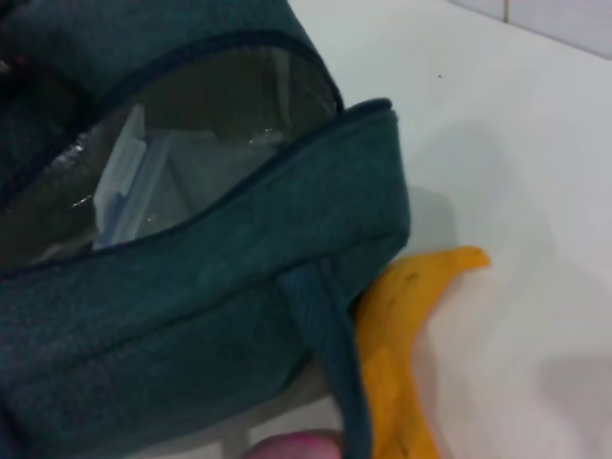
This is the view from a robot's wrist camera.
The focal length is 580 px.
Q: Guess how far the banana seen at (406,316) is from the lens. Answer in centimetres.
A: 32.2 cm
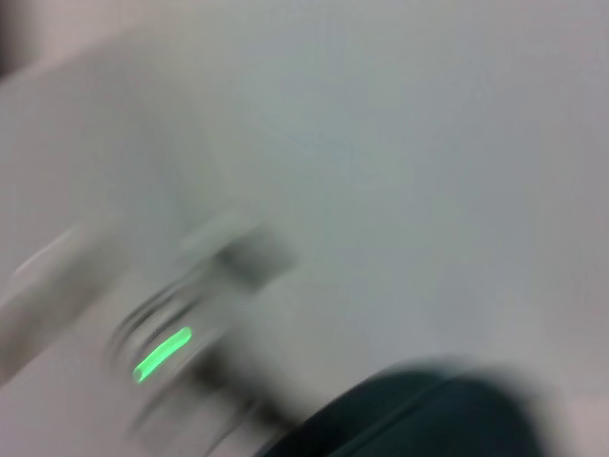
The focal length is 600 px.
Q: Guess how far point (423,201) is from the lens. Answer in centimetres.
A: 52.5 cm
